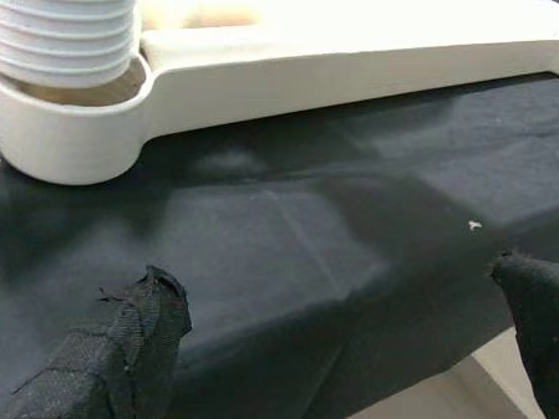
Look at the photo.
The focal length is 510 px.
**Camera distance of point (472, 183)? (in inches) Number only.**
10.5

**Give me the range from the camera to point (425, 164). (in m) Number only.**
0.269

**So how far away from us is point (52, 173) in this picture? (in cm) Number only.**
18.5

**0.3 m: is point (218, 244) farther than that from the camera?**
no

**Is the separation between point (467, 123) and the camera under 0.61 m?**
yes

